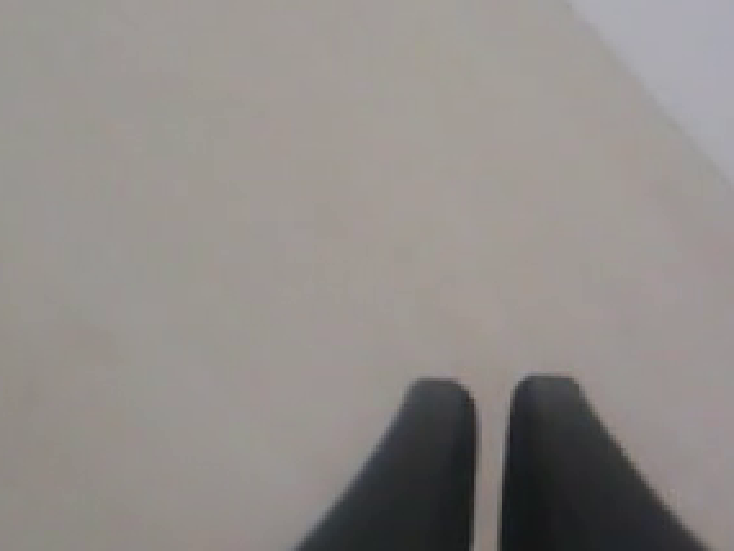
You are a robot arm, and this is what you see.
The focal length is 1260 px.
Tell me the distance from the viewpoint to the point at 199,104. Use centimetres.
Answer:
45.5 cm.
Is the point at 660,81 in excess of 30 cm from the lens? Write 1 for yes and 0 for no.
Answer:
1
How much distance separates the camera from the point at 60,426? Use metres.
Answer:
0.335 m.
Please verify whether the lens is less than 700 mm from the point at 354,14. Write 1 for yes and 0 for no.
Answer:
1
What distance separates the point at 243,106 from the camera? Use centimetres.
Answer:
46.8 cm.
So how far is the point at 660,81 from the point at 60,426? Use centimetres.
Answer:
46.4 cm.
